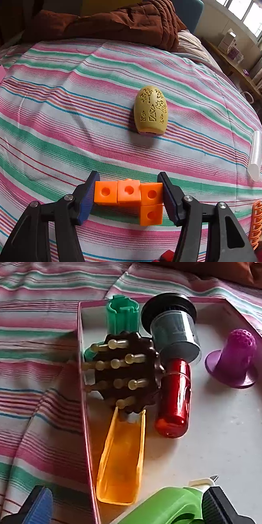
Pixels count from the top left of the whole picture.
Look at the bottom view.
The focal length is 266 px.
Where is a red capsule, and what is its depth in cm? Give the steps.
Position in the image: (174, 398)
Opposite edges: (160, 396), (190, 400)
Apparent size = √((190 - 160)² + (400 - 396)²) = 30 px
True size ≈ 2.4 cm
Distance from the camera = focal length × true size / apparent size = 266 × 2.4 / 30 = 21.3 cm
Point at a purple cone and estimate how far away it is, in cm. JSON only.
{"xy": [235, 361], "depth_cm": 23.7}
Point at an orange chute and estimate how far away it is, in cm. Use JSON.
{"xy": [122, 458], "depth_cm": 17.3}
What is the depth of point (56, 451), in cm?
19.7
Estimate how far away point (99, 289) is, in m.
0.364
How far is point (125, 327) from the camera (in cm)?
22.6
